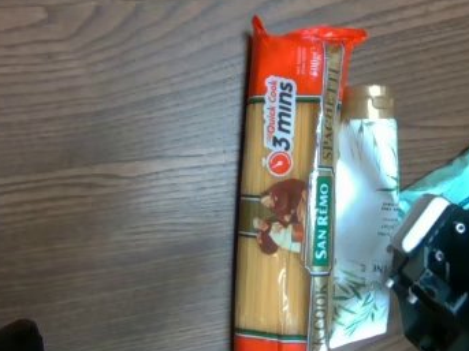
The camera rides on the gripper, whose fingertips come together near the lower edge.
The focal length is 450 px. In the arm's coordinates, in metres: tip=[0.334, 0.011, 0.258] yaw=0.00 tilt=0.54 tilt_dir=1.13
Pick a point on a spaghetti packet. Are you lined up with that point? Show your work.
Spaghetti packet: at (301, 58)
Going straight down, the gripper lands at: (184, 237)
Gap right in the image ≈ 0.081 m
Gap up in the image ≈ 0.138 m
Image right, in the arm's axes = (cos(yaw), sin(yaw)) = (cos(0.00), sin(0.00)) = (1.000, 0.000)
Image up, in the arm's axes = (-sin(yaw), cos(yaw)) = (0.000, 1.000)
Move = gap right × image right + gap up × image up = 0.081 × (1.000, 0.000) + 0.138 × (0.000, 1.000) = (0.081, 0.138) m
Target = tip + move = (0.334, 0.011) + (0.081, 0.138) = (0.415, 0.149) m
Distance to move = √(0.081² + 0.138²) = 0.160 m
Lined up (within 0.02 m)? 0.160 ≥ 0.02, so no
